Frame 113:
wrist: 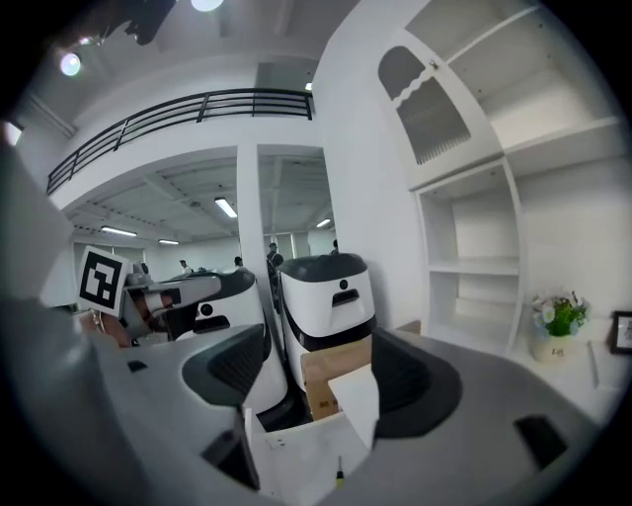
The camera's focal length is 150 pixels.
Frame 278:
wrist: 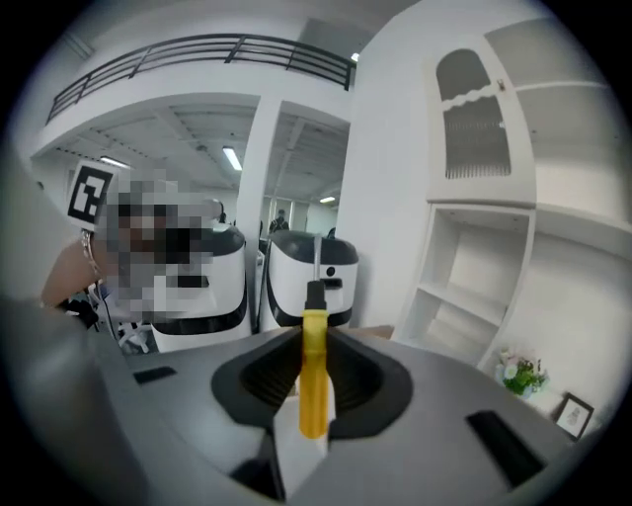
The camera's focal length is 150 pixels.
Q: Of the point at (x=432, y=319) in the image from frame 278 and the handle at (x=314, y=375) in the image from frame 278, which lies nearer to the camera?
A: handle at (x=314, y=375) in the image from frame 278
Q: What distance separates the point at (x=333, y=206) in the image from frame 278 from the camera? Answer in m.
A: 6.42
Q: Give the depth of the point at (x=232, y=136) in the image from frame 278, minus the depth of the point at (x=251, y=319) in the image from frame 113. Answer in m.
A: 1.35
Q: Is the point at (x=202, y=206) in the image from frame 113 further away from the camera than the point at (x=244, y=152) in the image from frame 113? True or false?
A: true
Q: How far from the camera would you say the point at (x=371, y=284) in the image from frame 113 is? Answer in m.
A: 1.08
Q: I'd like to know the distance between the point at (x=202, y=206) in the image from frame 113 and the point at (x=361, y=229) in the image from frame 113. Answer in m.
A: 3.46
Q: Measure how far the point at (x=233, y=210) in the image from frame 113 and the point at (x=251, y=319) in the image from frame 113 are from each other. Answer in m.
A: 3.10
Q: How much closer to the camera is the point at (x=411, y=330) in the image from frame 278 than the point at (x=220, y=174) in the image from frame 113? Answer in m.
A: 1.59
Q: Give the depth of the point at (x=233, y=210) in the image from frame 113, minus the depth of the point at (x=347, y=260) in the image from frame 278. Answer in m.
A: 2.20
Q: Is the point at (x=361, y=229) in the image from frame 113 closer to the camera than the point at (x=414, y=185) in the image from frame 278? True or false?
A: false
